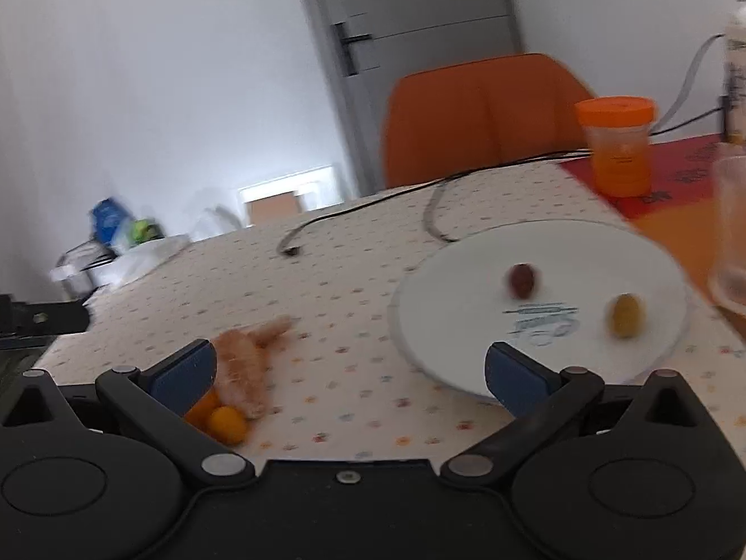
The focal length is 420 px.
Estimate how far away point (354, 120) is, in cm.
175.3
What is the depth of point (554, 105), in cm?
74.2
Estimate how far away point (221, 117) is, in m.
1.772
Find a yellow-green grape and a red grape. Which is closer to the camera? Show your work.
Yellow-green grape: pixel (625, 315), depth ~ 22.7 cm
Red grape: pixel (522, 279), depth ~ 29.5 cm
Compare the depths: 22.7 < 29.5
Closer: yellow-green grape
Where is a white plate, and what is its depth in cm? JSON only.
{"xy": [455, 288], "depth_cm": 31.8}
